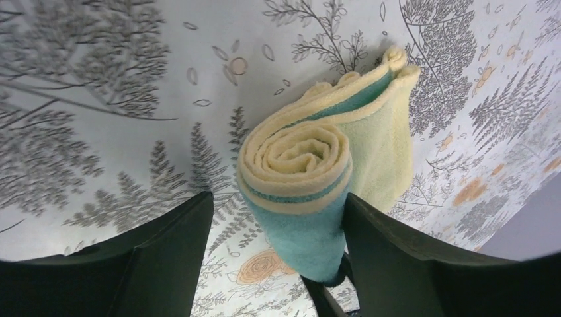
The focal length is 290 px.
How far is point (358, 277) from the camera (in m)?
0.120
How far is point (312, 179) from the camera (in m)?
0.114
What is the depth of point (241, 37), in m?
0.112
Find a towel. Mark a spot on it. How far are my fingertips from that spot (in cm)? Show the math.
Where the fingertips would meet: at (276, 198), depth ~ 14.9 cm
Towel: at (326, 150), depth ~ 12.3 cm
Ahead = object depth - fingertip depth = 12.3 - 14.9 = -2.6 cm
Right of the fingertips ~ 2.2 cm
Down from the fingertips ~ -2.4 cm
Total distance = sqrt(ahead**2 + right**2 + down**2) = sqrt((-2.6)**2 + 2.2**2 + (-2.4)**2) = 4.2 cm
